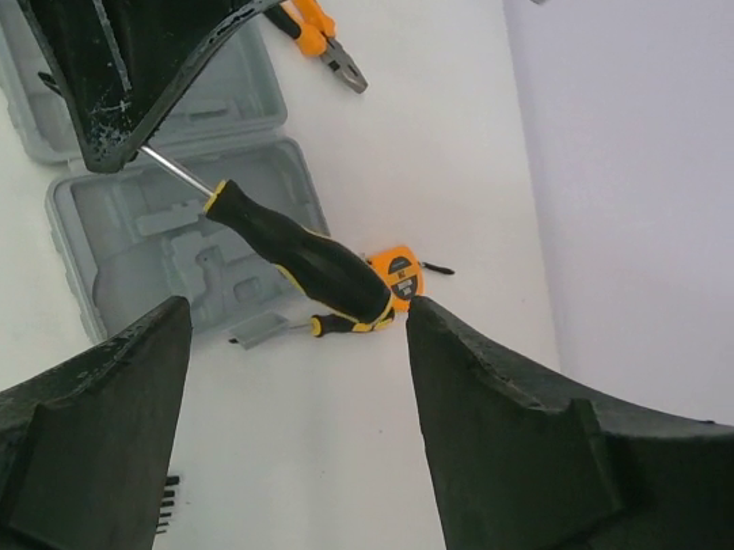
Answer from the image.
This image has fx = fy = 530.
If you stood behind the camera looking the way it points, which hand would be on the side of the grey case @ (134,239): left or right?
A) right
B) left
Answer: B
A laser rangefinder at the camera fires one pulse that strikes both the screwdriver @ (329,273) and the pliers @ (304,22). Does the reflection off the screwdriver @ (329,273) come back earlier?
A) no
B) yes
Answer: B
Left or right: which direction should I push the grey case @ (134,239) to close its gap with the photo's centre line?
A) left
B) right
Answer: B
